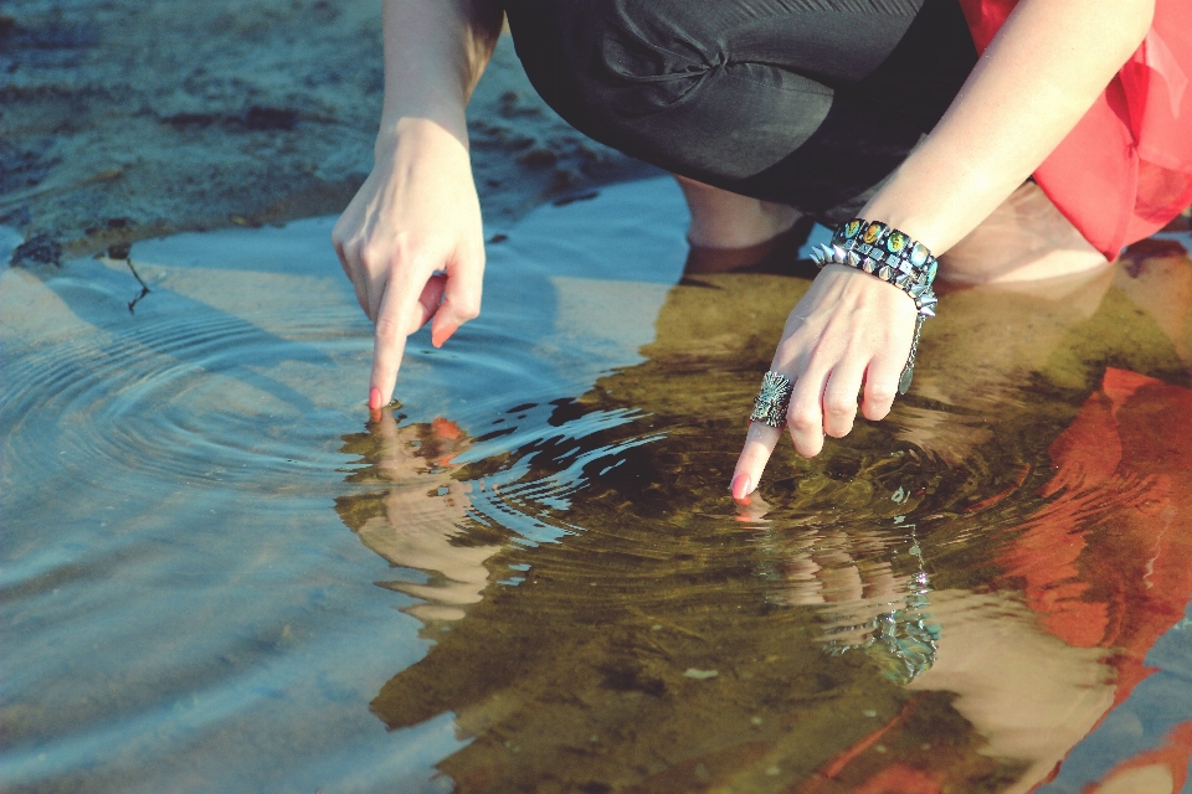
How wide should I open the fingers to get around the beaded bracelet at pixel (888,268)? Answer: 72 millimetres
Looking at this photo, what's the depth of the beaded bracelet at pixel (888,268)? Answer: 977 millimetres
